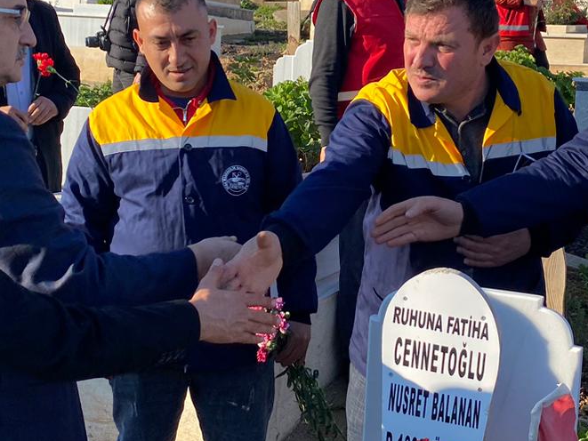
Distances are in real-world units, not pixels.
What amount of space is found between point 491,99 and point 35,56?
331 centimetres

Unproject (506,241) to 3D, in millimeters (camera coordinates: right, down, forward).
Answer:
(620, 60, 3049)

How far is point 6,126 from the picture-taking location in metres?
2.39

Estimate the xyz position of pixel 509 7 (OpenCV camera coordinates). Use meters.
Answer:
(1.82, -1.80, 8.73)

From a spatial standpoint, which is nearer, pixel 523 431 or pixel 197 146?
pixel 523 431

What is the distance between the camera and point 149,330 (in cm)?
220

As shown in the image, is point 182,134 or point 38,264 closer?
point 38,264

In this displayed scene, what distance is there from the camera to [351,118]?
3175 millimetres

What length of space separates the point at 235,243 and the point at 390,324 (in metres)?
0.48

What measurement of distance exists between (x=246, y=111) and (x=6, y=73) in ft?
3.14

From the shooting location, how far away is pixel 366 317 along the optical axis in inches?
123

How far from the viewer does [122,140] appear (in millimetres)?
3376

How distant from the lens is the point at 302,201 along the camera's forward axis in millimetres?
3066

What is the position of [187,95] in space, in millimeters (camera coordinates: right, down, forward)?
(-344, -405, 3392)

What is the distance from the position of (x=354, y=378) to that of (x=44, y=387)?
1.05 m

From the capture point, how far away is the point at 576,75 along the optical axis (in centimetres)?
1205

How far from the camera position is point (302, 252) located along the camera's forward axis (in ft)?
10.0

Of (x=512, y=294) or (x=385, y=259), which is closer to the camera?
(x=512, y=294)

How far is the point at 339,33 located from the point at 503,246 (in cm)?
210

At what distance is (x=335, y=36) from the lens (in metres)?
4.86

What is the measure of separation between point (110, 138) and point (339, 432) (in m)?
1.27
